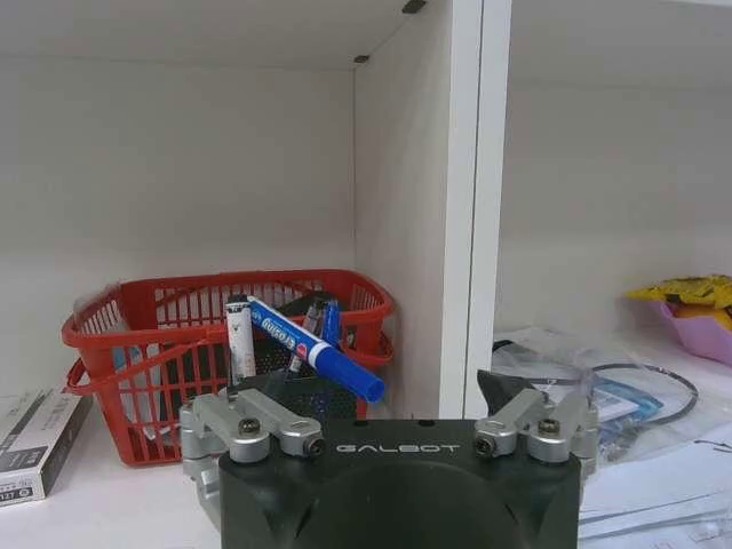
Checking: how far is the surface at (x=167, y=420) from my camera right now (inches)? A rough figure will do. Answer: I'd estimate 13 inches.
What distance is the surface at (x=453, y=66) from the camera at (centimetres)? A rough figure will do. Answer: Roughly 26 centimetres.
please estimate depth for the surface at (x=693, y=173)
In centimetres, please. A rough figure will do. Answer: It's roughly 62 centimetres from the lens.
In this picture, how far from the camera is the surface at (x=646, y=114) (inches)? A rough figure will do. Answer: Somewhere near 23 inches.
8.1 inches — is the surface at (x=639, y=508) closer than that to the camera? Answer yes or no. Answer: no
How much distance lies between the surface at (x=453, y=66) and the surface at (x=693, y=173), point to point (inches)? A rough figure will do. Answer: I'd say 21 inches.
